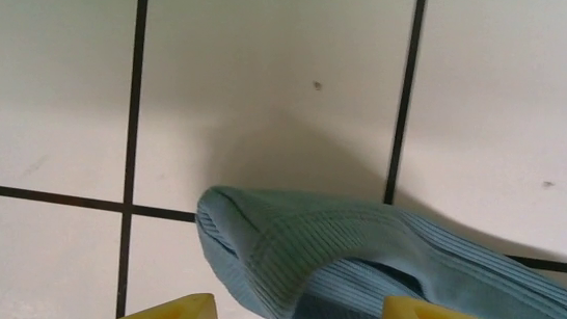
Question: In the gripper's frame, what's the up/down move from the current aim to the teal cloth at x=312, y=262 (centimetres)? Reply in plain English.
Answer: Estimate: 0.6 cm up.

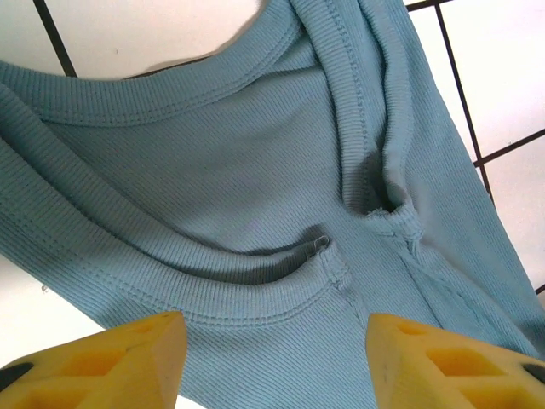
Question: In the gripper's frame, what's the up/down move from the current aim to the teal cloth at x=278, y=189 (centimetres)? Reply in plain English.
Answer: Estimate: 0.5 cm up.

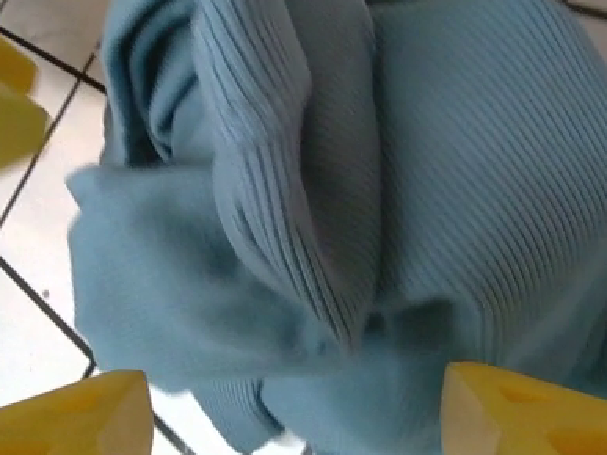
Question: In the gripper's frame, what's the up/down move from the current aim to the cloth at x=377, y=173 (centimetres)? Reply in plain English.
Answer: Estimate: 1.9 cm up.

